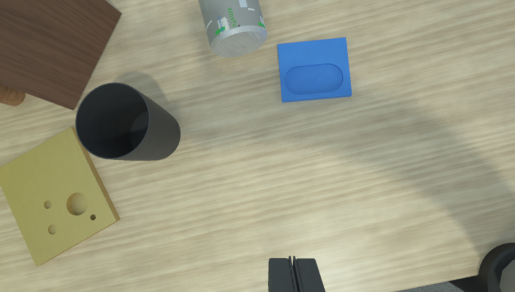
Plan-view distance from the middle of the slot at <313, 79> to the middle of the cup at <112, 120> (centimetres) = 22.6 cm
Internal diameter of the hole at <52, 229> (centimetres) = 1.3 cm
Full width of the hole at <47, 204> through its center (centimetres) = 1.1 cm
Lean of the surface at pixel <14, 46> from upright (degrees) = 18 deg
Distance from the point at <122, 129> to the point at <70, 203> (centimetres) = 12.9 cm
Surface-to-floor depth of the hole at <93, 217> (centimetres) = 1.0 cm
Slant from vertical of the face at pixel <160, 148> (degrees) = 3 deg
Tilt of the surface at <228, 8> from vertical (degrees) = 87 deg
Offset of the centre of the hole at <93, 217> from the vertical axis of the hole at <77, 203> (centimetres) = 2.9 cm
